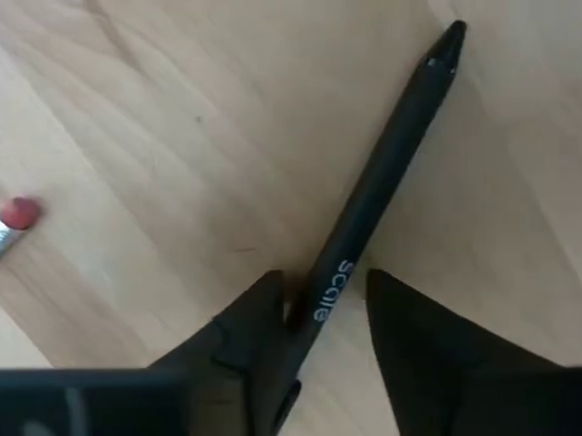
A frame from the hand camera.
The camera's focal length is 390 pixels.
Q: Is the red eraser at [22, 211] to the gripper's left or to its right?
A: Left.
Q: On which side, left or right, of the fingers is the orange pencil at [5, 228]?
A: Left.
